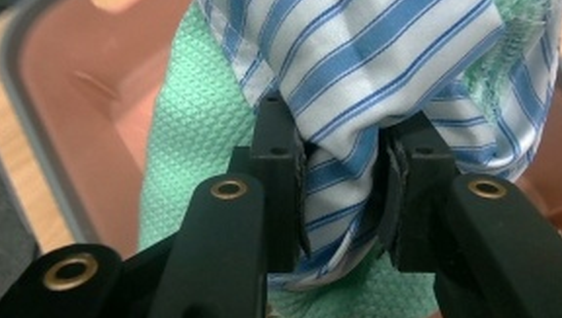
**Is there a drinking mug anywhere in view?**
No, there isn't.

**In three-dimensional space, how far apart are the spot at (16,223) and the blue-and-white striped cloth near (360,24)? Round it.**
1.28 metres

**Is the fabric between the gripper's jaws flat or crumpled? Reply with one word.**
Crumpled

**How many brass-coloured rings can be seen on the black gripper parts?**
Three.

